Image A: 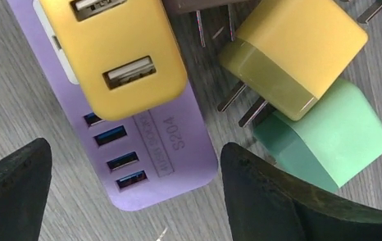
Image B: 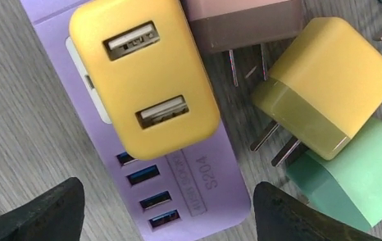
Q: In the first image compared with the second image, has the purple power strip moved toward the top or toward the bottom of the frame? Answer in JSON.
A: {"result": "toward the top"}
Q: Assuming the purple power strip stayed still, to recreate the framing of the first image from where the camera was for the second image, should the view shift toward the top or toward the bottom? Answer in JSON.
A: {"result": "toward the bottom"}
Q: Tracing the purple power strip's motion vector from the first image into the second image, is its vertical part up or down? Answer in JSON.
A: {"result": "down"}
